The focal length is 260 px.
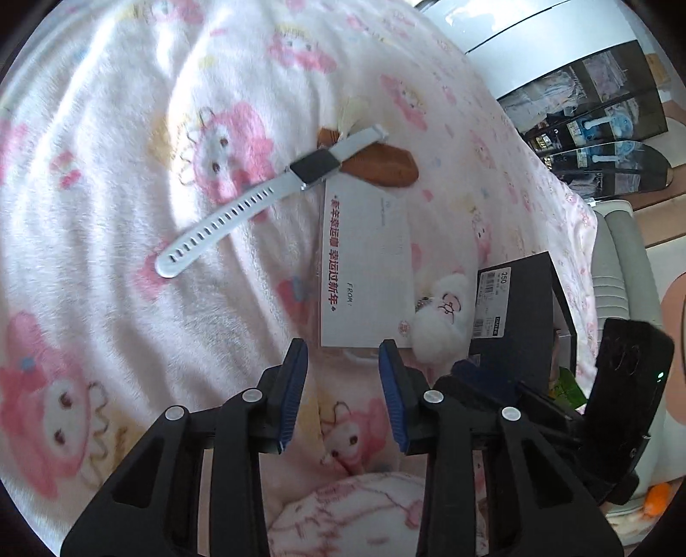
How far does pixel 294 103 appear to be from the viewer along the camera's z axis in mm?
179

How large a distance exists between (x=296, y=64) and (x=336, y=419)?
11.69 inches

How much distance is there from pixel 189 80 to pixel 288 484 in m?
0.280

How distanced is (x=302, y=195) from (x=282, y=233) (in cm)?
3.5

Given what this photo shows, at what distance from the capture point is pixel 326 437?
148 millimetres

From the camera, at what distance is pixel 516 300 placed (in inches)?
10.42

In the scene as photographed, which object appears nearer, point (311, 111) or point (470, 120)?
point (311, 111)

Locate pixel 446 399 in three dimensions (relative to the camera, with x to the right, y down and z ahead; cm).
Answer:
(3.5, 4.0, 7.7)

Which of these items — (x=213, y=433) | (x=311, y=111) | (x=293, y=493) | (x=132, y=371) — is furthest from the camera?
(x=311, y=111)

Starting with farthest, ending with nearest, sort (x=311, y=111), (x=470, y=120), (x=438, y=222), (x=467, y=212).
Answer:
(x=470, y=120)
(x=467, y=212)
(x=438, y=222)
(x=311, y=111)

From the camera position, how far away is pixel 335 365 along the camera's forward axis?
0.166m

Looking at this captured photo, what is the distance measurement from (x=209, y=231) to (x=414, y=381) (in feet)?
0.418

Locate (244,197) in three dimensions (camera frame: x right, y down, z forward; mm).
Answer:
(-60, -51, 150)

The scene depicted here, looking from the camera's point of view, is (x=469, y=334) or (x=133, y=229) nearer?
(x=133, y=229)

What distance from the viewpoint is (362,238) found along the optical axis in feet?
0.669

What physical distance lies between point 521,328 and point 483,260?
11.9cm

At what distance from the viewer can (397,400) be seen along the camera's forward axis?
8.1 centimetres

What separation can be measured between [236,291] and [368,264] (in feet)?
0.338

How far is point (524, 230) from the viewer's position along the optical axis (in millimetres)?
507

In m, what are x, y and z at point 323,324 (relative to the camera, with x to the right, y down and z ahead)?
(-0.012, 0.028, 0.167)

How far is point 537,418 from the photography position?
5.35 inches

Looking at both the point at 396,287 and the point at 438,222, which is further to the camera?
the point at 438,222

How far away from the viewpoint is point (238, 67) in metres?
0.148
